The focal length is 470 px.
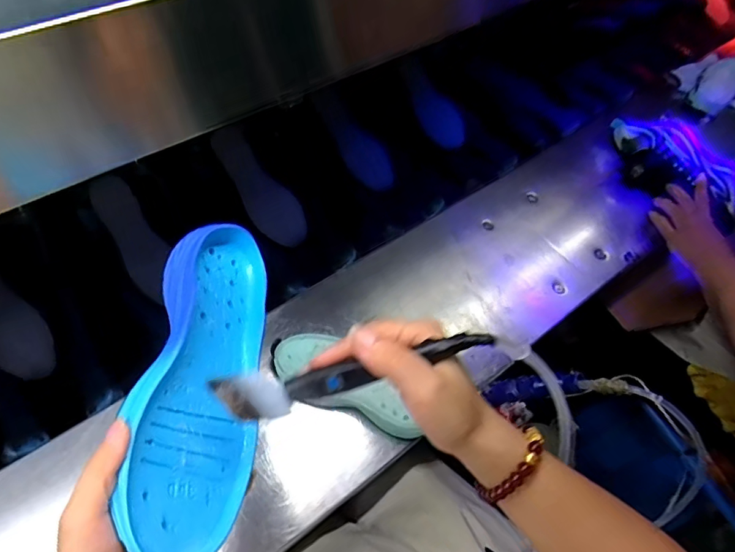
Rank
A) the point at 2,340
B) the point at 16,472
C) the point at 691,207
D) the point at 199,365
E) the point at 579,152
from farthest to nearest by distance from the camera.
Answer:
1. the point at 579,152
2. the point at 691,207
3. the point at 2,340
4. the point at 16,472
5. the point at 199,365

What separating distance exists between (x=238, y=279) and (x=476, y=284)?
0.38 meters

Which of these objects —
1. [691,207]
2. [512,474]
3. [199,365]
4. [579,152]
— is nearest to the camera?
[512,474]

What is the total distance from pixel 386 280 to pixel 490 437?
386 mm

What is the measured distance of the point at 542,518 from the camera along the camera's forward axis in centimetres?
29.5

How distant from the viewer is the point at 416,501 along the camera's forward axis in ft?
1.75

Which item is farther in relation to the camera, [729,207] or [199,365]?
[729,207]

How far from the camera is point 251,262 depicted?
399mm

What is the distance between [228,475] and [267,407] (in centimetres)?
6.5

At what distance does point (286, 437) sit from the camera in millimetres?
685

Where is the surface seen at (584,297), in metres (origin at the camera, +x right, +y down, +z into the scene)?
(0.303, 0.031, 0.677)

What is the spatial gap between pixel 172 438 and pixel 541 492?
23.1 cm

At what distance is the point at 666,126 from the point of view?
0.82 metres

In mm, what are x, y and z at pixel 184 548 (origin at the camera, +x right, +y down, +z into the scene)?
(-105, 156, 265)

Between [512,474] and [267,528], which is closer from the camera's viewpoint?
[512,474]

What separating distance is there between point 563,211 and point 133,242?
662 millimetres

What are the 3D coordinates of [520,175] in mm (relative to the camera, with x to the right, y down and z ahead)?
(268, -177, 844)

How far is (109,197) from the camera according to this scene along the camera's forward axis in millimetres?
629

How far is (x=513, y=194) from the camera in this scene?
0.78 metres

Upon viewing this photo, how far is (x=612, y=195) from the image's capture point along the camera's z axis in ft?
2.68

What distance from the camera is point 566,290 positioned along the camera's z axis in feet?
2.25

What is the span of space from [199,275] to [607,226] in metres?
0.68

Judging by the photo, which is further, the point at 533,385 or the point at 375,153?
the point at 375,153
